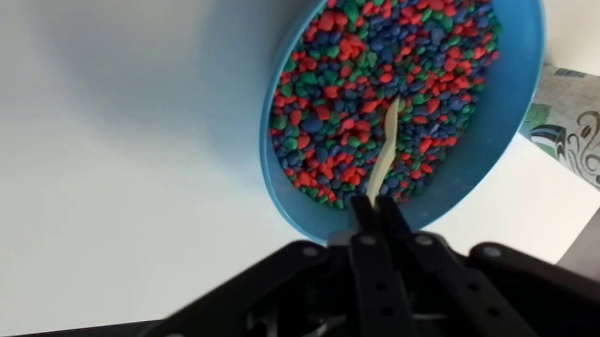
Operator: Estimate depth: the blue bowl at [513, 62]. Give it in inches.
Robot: about 9.8 inches
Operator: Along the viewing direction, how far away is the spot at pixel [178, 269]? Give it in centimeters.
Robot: about 29.0 centimeters
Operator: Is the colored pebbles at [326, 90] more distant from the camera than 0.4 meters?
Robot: no
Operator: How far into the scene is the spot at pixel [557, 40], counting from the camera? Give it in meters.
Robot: about 0.337 meters
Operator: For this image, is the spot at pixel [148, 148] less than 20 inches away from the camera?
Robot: yes
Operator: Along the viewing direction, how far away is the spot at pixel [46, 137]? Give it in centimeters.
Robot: about 20.8 centimeters
